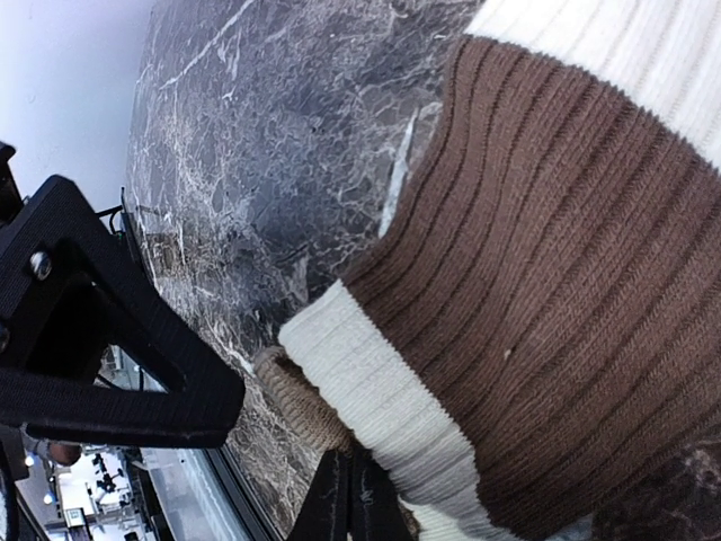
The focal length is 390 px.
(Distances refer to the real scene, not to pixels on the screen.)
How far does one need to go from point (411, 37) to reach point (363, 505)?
0.337 feet

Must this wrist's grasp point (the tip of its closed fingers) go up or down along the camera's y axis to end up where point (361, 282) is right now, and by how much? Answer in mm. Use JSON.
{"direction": "up", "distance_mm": 49}

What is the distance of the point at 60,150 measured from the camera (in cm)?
51.4

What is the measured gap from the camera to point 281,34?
12.6 cm

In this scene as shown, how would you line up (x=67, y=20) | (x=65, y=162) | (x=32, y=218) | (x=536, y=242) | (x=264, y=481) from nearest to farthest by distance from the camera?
(x=536, y=242) < (x=32, y=218) < (x=264, y=481) < (x=67, y=20) < (x=65, y=162)

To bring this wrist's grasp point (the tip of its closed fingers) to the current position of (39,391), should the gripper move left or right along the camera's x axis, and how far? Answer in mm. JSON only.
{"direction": "left", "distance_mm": 69}

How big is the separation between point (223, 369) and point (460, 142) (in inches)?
3.06

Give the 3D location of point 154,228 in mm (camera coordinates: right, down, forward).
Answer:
(-178, -39, 320)

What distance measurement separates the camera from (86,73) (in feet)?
1.580

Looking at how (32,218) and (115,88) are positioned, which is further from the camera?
(115,88)

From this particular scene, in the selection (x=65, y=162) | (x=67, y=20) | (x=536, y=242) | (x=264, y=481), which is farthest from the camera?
(x=65, y=162)

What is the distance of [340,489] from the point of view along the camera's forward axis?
7.3cm

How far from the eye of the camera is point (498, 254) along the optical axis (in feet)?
0.199

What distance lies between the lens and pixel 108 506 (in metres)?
2.198

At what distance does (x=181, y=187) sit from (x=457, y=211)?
219 millimetres

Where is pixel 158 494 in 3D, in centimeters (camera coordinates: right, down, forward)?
(-34.1, 39.6, 54.8)

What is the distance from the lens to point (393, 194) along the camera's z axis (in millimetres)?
87

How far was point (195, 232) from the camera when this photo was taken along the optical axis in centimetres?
21.1

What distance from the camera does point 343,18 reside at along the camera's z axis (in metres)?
0.098

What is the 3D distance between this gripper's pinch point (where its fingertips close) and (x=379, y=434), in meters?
0.022

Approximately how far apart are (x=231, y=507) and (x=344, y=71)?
0.816 ft

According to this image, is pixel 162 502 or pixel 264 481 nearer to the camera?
pixel 264 481

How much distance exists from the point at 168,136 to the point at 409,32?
26.1 cm

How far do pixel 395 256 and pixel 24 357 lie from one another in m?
0.094

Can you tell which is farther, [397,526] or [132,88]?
[132,88]

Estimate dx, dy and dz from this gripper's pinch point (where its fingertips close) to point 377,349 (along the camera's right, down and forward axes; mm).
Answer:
(6, -35, -12)

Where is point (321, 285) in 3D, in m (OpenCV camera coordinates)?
(-0.008, 0.004, 0.112)
